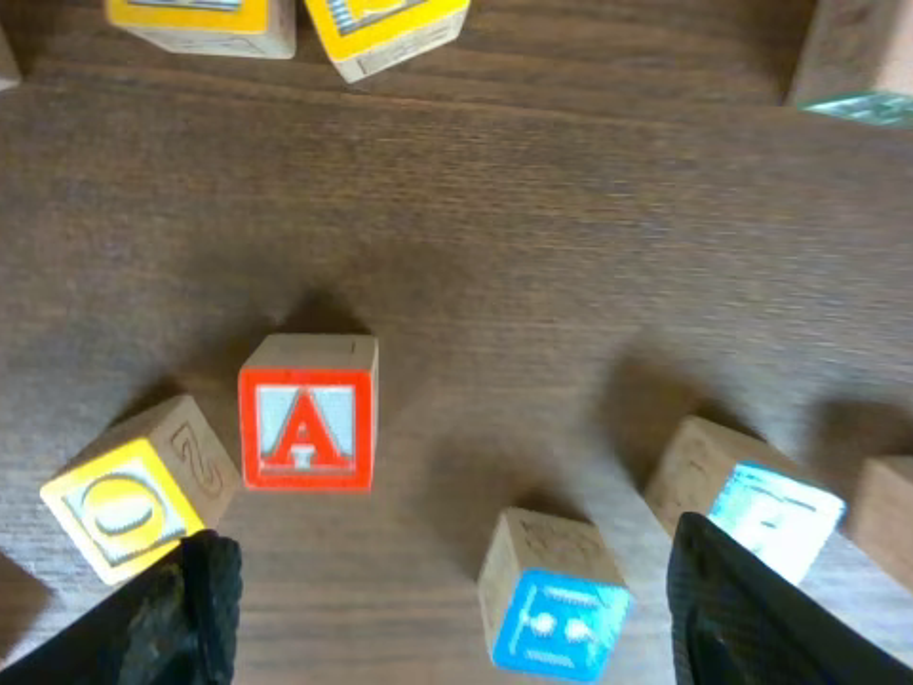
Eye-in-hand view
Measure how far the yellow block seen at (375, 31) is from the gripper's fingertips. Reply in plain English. Straight-line range from the fingertips to the yellow block seen at (375, 31): 9.9 cm.
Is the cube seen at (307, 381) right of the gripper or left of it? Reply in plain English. From the hand's current position, the cube seen at (307, 381) is to the left.
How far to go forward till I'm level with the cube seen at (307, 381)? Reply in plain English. The along-axis distance from the fingertips to the cube seen at (307, 381) works out to 5.0 cm.
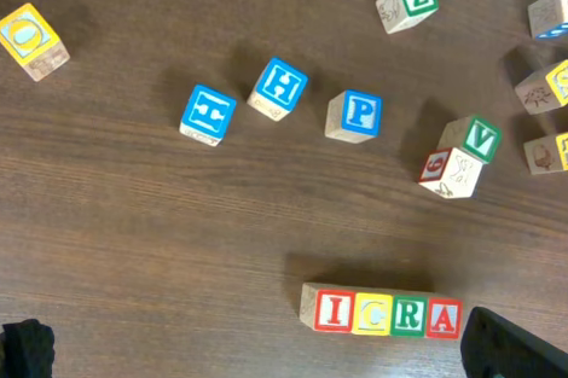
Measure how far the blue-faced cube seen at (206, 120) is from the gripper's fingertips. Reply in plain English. Straight-line range from the fingertips to the blue-faced cube seen at (206, 120): 19.6 cm.
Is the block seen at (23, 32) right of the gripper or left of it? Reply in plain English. From the hand's current position, the block seen at (23, 32) is to the left.
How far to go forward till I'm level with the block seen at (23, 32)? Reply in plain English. The along-axis distance from the fingertips to the block seen at (23, 32) works out to 19.6 cm.
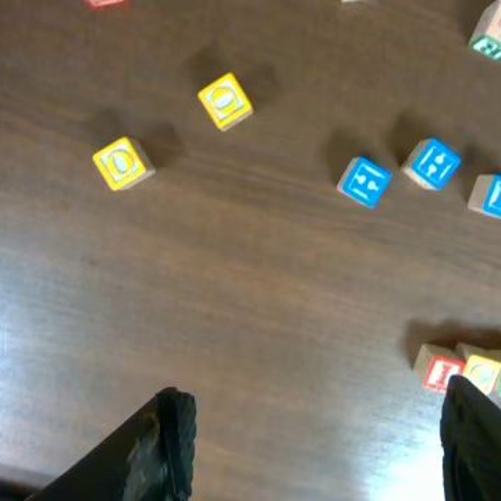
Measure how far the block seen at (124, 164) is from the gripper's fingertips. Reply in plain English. Straight-line range from the fingertips to the block seen at (124, 164): 29.8 cm.
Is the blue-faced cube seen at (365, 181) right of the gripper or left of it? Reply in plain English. From the hand's current position, the blue-faced cube seen at (365, 181) is to the right.
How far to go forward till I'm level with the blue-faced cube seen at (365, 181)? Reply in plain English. The along-axis distance from the fingertips to the blue-faced cube seen at (365, 181) works out to 27.2 cm.
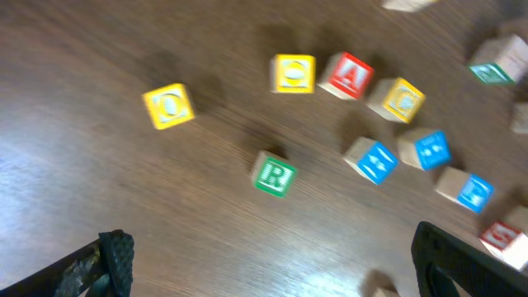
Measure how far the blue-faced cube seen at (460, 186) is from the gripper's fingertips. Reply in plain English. Straight-line range from the fingertips to the blue-faced cube seen at (460, 186): 26.5 cm.
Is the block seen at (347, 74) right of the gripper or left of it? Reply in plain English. From the hand's current position, the block seen at (347, 74) is to the right.
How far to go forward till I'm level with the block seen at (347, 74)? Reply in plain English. The along-axis distance from the fingertips to the block seen at (347, 74) works out to 16.3 cm.
